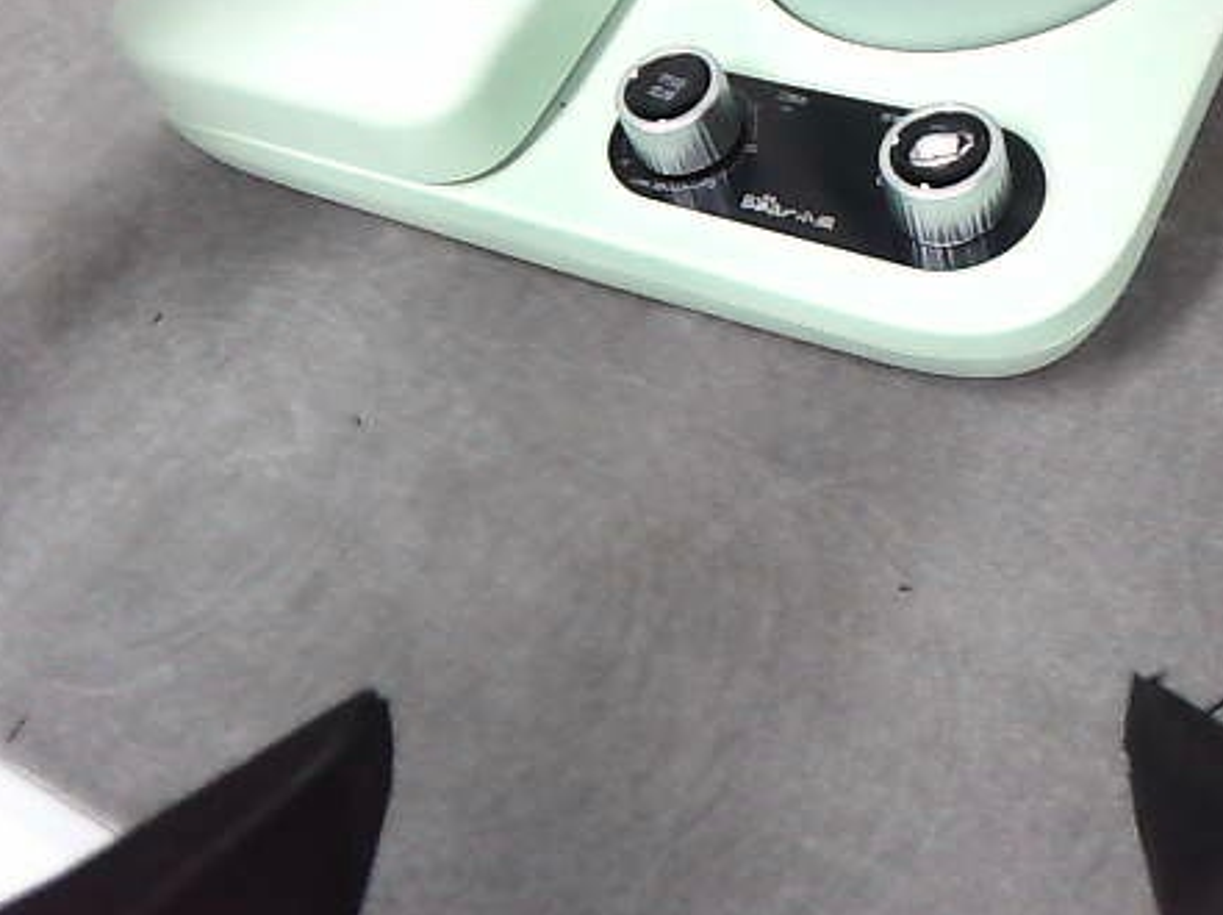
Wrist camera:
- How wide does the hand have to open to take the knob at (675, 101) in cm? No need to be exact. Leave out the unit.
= 3
